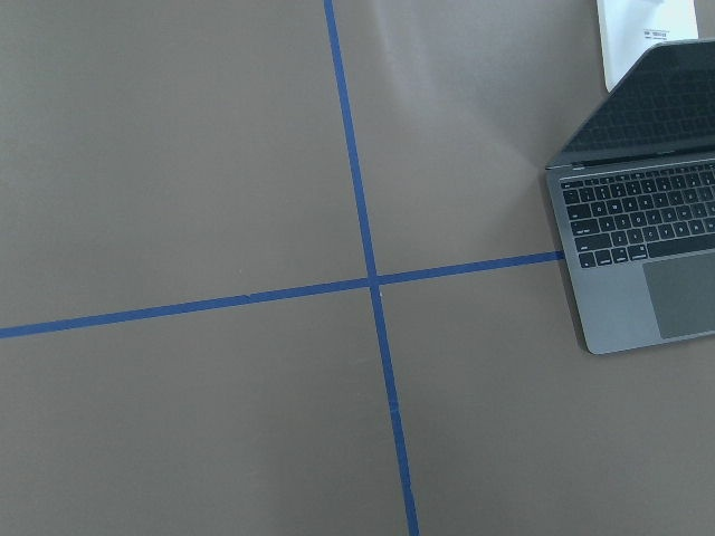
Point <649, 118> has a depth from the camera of 0.512 m.
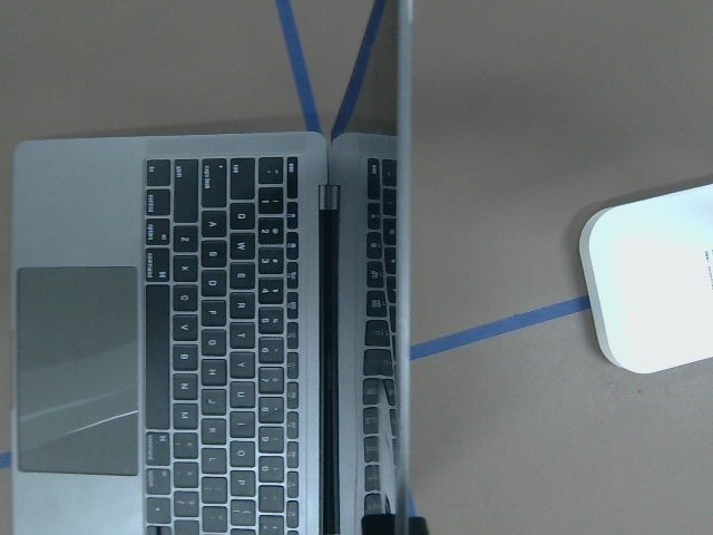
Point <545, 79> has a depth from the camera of 0.360 m.
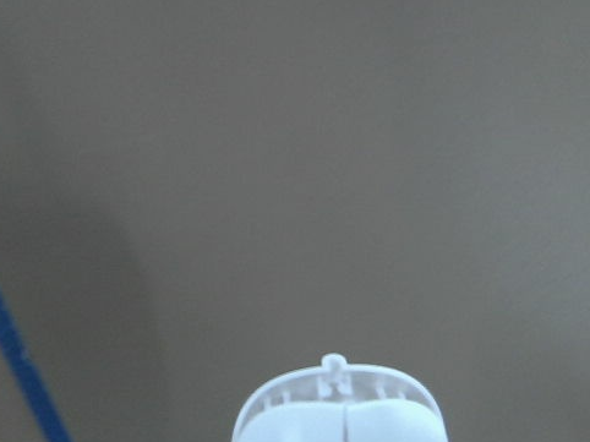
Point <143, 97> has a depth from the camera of 0.242 m.
